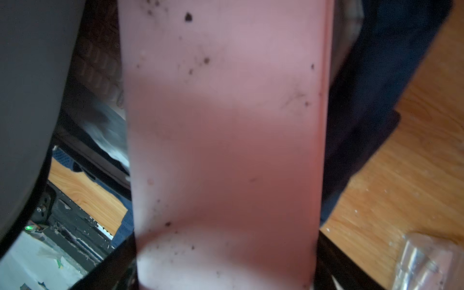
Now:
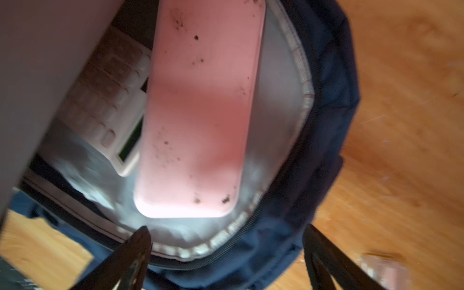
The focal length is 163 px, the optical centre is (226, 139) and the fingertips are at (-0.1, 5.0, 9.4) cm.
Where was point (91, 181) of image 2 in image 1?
[112, 142]
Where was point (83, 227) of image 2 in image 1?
[112, 183]
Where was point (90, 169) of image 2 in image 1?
[111, 131]
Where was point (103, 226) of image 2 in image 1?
[125, 180]
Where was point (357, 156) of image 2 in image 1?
[423, 112]
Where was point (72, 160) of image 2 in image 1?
[95, 122]
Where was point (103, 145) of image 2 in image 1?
[119, 106]
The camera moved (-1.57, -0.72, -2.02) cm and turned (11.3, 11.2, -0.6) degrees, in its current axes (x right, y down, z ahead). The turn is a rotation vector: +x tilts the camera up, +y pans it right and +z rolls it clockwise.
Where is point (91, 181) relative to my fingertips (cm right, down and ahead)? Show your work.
Match in image 1: (112, 142)
Lens distortion: small
Without the rotation = (112, 142) rotated by (-11.3, -11.2, 0.6) degrees = (52, 177)
Parallax in x = 52 − 91 = -39 px
Pixels from centre = 52 − 226 = -174 px
Depth = (focal length × move right − pixels from centre × move ahead) / parallax = (163 × (-1.57) − (-174) × (-2.02)) / (-39) = (-255.91 − 351.48) / (-39) = -607.39 / (-39) = 15.6 cm
Right of the camera ≈ -13.0 cm
Down from the camera ≈ 3.7 cm
Offset = (right, down, depth) − fingertips = (-13.0, 3.7, 15.6) − (-0.1, 5.0, 9.4) = (-12.9, -1.3, 6.2) cm
Between the fingers? no
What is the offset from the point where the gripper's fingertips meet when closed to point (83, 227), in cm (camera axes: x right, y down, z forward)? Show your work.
Match in image 1: (112, 183)
Lens distortion: small
Without the rotation = (112, 183) rotated by (-11.3, -11.2, 0.6) degrees = (41, 231)
Parallax in x = 41 − 83 = -42 px
Pixels from centre = 41 − 226 = -185 px
Depth = (focal length × move right − pixels from centre × move ahead) / parallax = (163 × (-1.57) − (-185) × (-2.02)) / (-42) = (-255.91 − 373.7) / (-42) = -629.61 / (-42) = 15.0 cm
Right of the camera ≈ -13.2 cm
Down from the camera ≈ 7.6 cm
Offset = (right, down, depth) − fingertips = (-13.2, 7.6, 15.0) − (-0.1, 5.0, 9.4) = (-13.1, 2.6, 5.6) cm
Between the fingers? no
